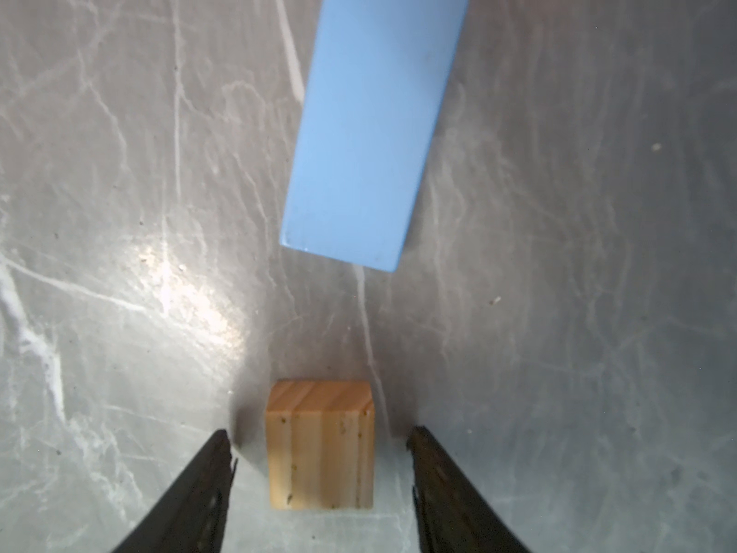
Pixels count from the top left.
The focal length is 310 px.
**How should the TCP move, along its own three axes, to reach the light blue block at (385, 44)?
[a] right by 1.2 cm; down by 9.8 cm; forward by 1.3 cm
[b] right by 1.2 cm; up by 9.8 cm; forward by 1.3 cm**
b

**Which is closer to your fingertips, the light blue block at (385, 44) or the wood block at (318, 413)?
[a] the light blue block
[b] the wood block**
b

